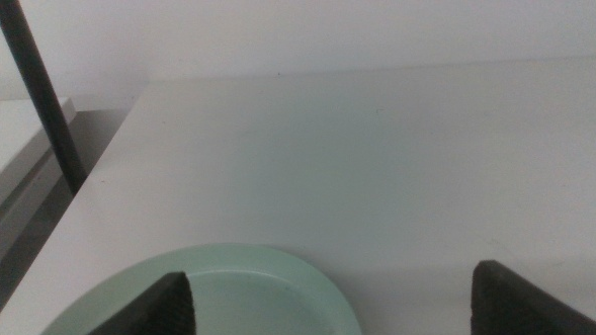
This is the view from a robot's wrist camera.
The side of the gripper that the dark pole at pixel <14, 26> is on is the left.
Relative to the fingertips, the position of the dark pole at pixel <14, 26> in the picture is higher.
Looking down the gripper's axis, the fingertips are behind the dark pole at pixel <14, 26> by 278 millimeters.
